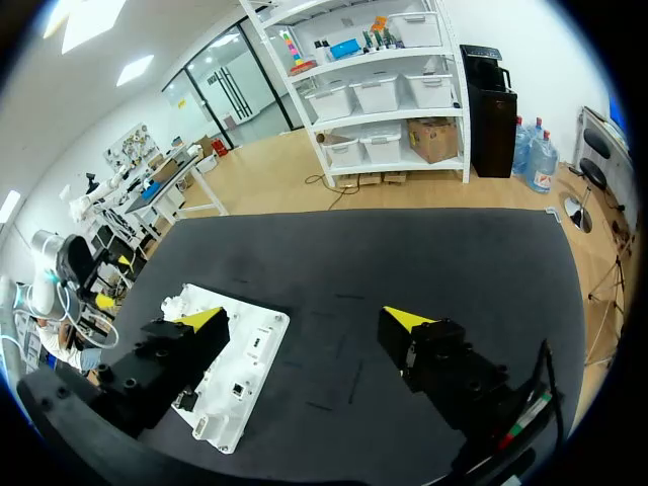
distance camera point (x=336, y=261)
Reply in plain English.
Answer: Point (x=336, y=261) sits 13.4 in from the camera.
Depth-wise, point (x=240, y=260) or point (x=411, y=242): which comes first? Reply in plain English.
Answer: Of point (x=240, y=260) and point (x=411, y=242), the camera is closer to point (x=411, y=242).
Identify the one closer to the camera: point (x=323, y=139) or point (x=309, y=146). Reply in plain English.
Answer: Checking point (x=323, y=139) against point (x=309, y=146), the one with less depth is point (x=323, y=139).
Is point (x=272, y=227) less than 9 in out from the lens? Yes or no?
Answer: No
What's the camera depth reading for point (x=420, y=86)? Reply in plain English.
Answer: From the viewpoint of this photo, point (x=420, y=86) is 33.7 in away.
